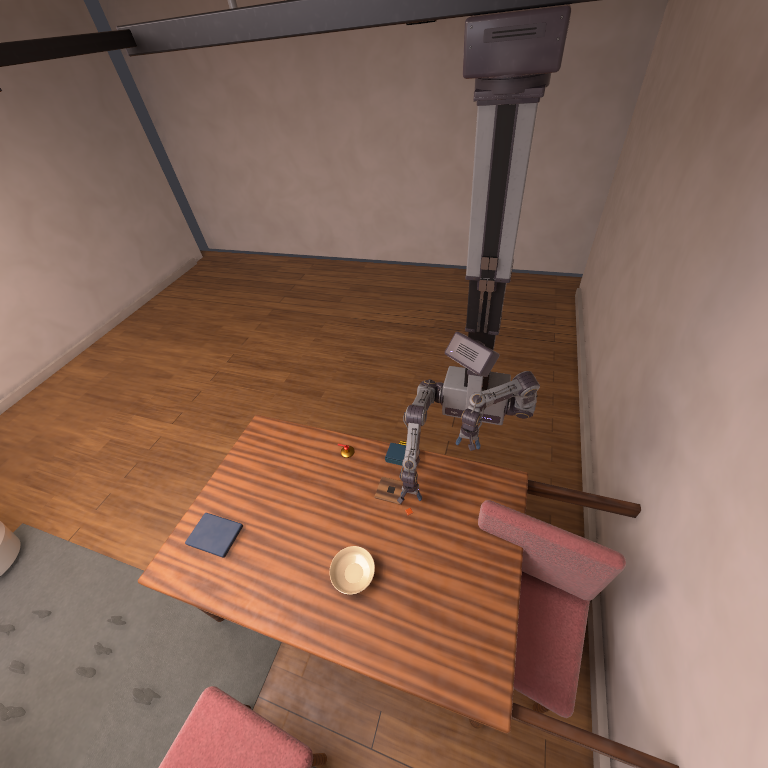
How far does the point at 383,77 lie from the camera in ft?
12.123

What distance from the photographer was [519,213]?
1125 millimetres

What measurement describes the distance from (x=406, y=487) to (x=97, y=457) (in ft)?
9.566

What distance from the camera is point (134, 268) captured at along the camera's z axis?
4.747 m

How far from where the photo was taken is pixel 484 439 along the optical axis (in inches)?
114.54

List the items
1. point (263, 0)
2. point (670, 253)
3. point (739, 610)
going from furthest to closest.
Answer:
point (263, 0), point (670, 253), point (739, 610)

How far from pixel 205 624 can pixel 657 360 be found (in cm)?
283.3

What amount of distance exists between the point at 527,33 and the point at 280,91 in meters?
4.289

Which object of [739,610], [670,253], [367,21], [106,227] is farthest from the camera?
[106,227]

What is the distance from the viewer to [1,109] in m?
3.345

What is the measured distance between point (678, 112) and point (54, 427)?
5244mm

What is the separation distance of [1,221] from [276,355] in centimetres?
274.7

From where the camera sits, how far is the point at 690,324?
5.083 feet

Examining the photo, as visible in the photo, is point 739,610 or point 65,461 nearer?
point 739,610

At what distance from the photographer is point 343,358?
3.751 metres

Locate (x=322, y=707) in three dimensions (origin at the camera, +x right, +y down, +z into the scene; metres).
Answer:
(-0.309, 1.623, 1.874)

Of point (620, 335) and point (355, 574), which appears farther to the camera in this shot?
point (620, 335)

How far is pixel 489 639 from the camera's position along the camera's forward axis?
1388 mm

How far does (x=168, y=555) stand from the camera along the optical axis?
172.8 cm

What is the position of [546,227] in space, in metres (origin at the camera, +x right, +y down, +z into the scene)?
(1.823, -1.755, 4.190)

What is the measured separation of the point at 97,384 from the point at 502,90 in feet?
14.455

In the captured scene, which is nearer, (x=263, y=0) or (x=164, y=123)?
(x=263, y=0)

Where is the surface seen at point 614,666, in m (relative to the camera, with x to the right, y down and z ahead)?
(1.065, 1.305, 1.725)
